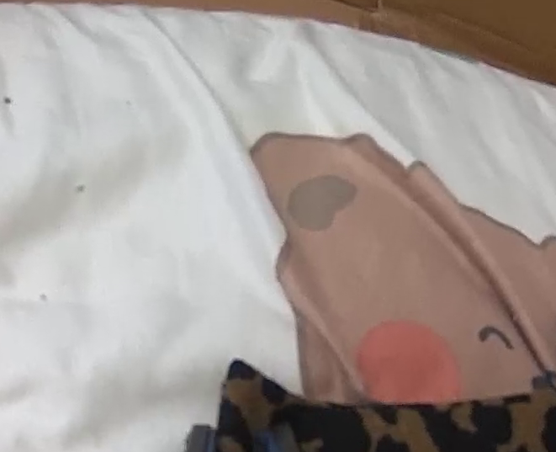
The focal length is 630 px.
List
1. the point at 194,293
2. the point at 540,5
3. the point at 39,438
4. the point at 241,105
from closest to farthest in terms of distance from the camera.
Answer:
1. the point at 39,438
2. the point at 194,293
3. the point at 241,105
4. the point at 540,5

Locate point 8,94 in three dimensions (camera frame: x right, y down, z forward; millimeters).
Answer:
(-101, -52, 218)

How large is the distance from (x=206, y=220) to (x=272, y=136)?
53 millimetres

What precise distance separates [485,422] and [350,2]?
0.950 feet

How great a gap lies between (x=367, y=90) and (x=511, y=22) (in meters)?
0.145

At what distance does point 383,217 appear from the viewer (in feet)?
0.743

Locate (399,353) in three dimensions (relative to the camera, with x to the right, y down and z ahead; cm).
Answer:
(3.8, 4.0, 18.9)

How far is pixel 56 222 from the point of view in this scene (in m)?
0.190

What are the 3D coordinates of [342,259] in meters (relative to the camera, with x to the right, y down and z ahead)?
(0.022, 0.011, 0.209)

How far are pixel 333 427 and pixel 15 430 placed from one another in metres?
0.083

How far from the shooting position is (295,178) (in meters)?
0.229

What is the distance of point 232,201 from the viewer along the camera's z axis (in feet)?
0.697

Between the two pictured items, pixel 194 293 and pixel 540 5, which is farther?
pixel 540 5

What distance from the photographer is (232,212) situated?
0.210 meters

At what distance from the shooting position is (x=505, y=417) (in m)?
0.160

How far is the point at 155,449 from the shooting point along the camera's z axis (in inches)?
5.97

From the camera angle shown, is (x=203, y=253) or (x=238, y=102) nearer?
(x=203, y=253)

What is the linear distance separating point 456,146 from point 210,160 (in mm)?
120

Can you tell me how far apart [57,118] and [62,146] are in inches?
0.59

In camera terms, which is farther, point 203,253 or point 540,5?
point 540,5

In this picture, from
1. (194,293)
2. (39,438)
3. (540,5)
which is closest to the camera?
(39,438)

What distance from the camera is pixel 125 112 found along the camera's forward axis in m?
0.226

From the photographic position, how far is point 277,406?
15.0cm
